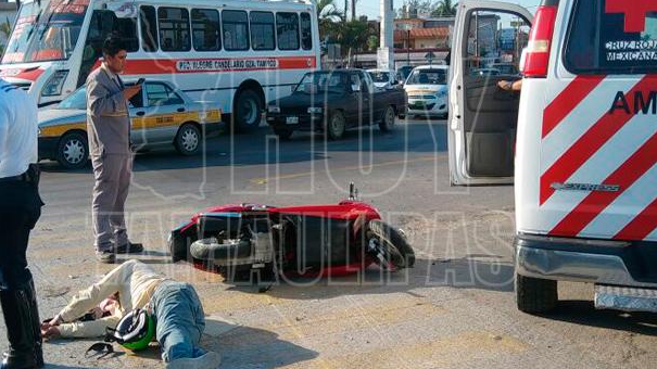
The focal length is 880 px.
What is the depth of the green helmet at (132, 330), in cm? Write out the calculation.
Edge pixels: (134, 310), (134, 352)
Real size ≈ 25.7 cm
Size in pixels = 352 − 310 = 42 px
Depth = focal length × real size ÷ size in pixels = 880 × 25.7 ÷ 42 = 538.5 cm
